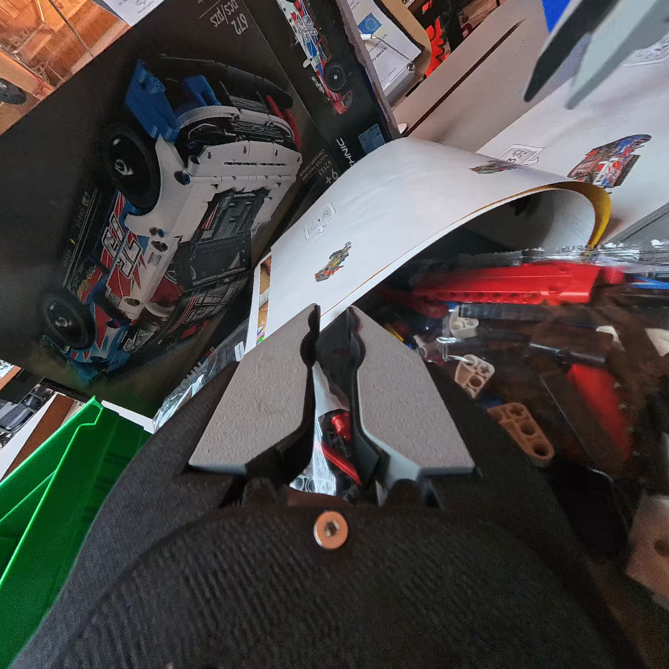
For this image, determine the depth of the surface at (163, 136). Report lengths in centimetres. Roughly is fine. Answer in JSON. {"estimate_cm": 26}
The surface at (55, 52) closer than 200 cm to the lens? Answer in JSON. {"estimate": false}
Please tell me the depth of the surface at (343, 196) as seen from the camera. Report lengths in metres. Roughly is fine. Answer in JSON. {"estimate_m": 0.26}
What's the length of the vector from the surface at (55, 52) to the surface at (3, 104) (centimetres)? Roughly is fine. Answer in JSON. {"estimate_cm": 129}
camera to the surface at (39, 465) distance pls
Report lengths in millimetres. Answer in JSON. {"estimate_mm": 268}
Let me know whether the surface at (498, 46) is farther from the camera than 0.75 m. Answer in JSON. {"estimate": false}
